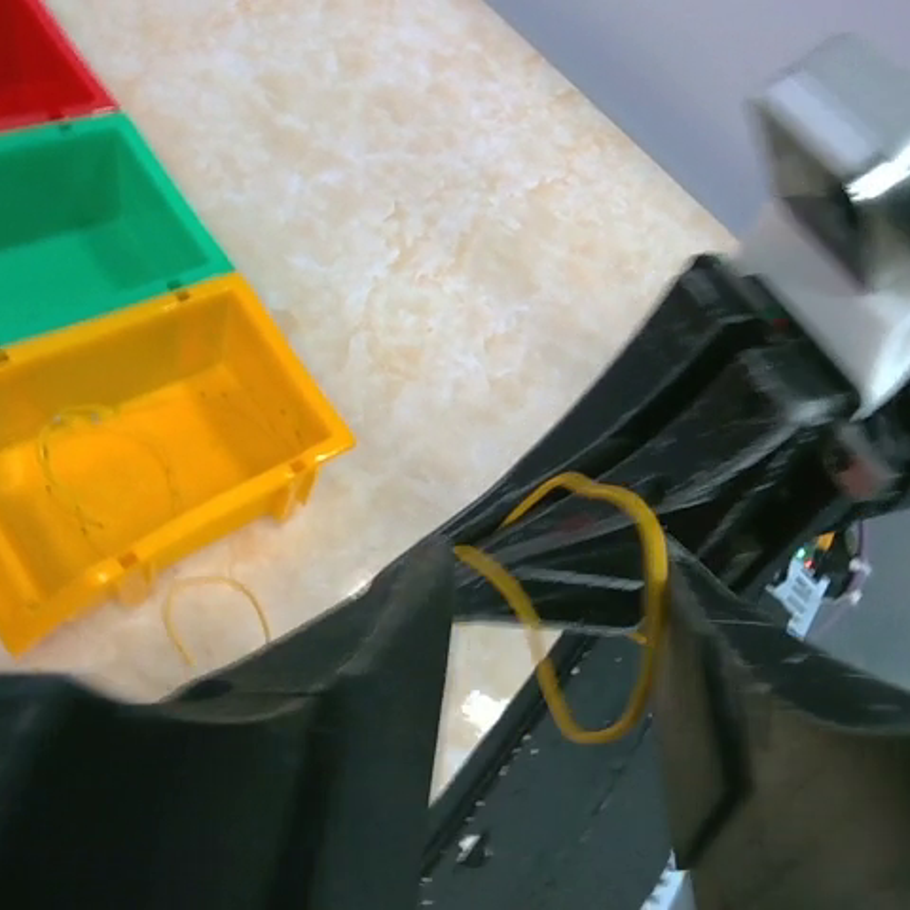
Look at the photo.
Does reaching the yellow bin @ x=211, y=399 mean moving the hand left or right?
The yellow bin @ x=211, y=399? left.
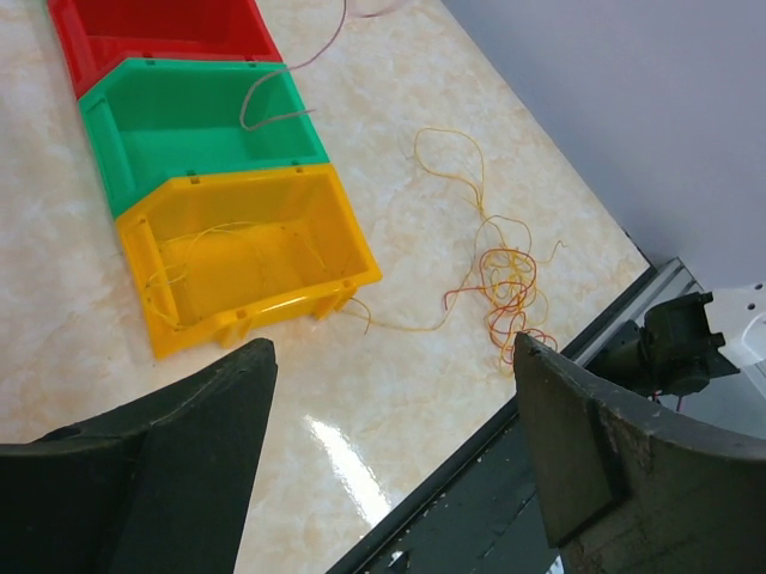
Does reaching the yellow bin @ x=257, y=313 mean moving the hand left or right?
The yellow bin @ x=257, y=313? left.
